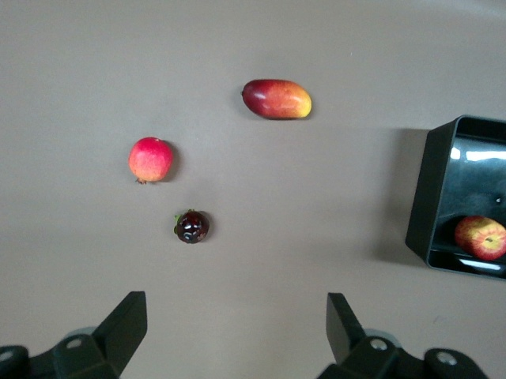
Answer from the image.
my fingertips and the round red fruit at x=150, y=159: how far apart? Tell me briefly. The gap from the gripper tips to the round red fruit at x=150, y=159 is around 16.3in.
How deep is the dark fruit at x=192, y=224 relative to the fingertips, in the gripper's pointing direction? Tell me briefly. To be level with the dark fruit at x=192, y=224, the gripper must still advance 15.1in.
How much left-right adjustment before the fingers are lined up with the dark fruit at x=192, y=224? Tell me briefly. Relative to the jaws, the side-to-side position of the dark fruit at x=192, y=224 is 4.1in left.
